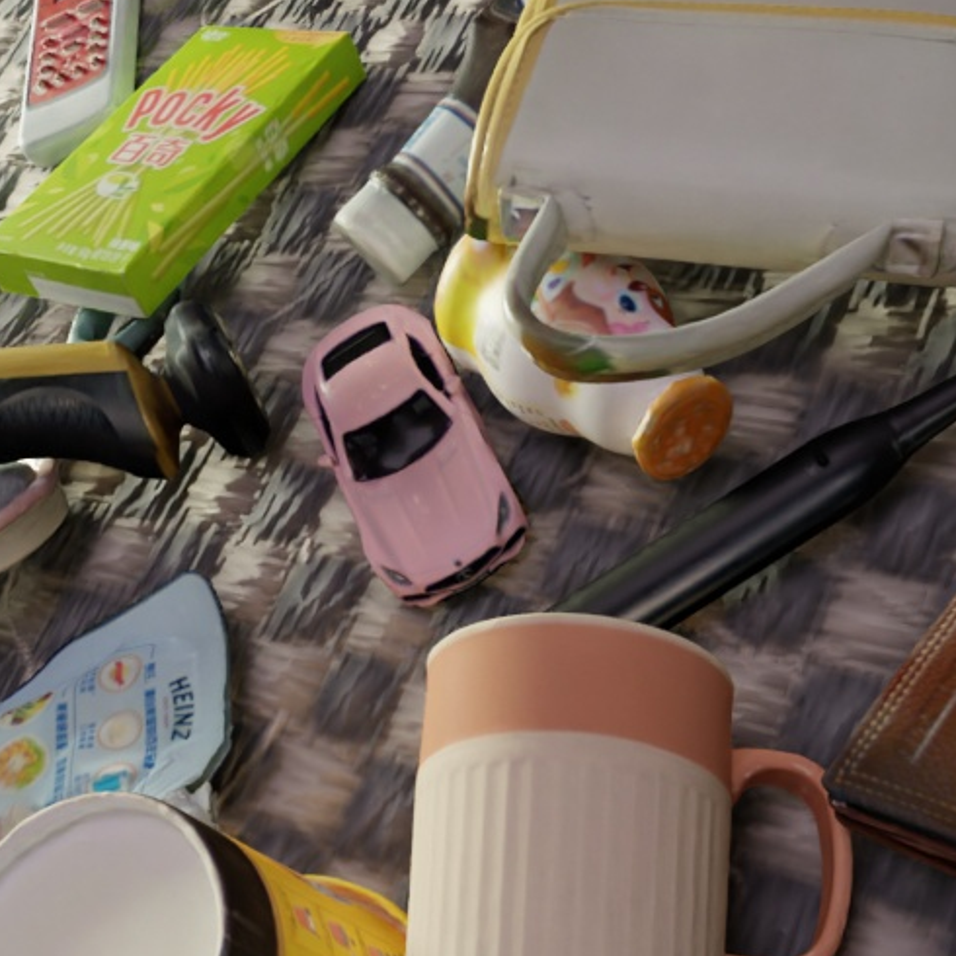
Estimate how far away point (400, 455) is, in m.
0.585
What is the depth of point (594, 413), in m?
0.539
